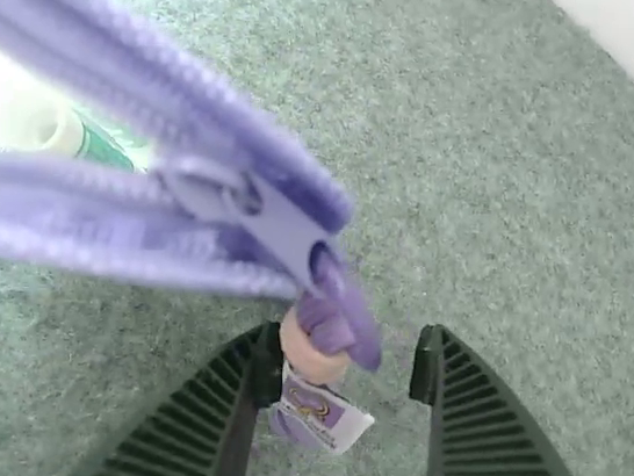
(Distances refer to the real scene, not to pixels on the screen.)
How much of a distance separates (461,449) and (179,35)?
29.1 cm

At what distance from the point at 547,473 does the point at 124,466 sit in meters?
0.066

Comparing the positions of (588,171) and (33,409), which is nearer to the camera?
(33,409)

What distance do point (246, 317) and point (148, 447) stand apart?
0.167 metres

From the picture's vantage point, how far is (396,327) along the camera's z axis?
265 millimetres

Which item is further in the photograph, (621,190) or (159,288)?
(621,190)

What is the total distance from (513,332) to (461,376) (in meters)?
0.182

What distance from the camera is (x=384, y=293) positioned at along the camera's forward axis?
0.271 m

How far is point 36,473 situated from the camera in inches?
8.28

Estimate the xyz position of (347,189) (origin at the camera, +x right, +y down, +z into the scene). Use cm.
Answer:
(1.7, -2.7, 29.2)

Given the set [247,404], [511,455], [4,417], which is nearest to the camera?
[511,455]

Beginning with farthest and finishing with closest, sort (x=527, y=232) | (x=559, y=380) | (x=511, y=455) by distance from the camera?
(x=527, y=232), (x=559, y=380), (x=511, y=455)

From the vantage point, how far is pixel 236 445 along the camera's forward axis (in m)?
0.097

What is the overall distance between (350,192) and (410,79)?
96mm

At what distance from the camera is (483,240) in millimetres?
297

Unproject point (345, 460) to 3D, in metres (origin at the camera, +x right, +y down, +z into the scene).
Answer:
(0.013, 0.100, 0.234)

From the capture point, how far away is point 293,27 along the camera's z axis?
0.331 meters

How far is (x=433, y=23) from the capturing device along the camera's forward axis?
14.09 inches

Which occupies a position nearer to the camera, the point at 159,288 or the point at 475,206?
the point at 159,288

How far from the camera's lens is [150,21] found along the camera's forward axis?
31.2cm

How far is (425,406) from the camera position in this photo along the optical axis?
25.1cm

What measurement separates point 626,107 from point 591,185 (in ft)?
0.261

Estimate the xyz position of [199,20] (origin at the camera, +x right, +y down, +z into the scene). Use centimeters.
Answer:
(-7.0, -13.0, 31.9)
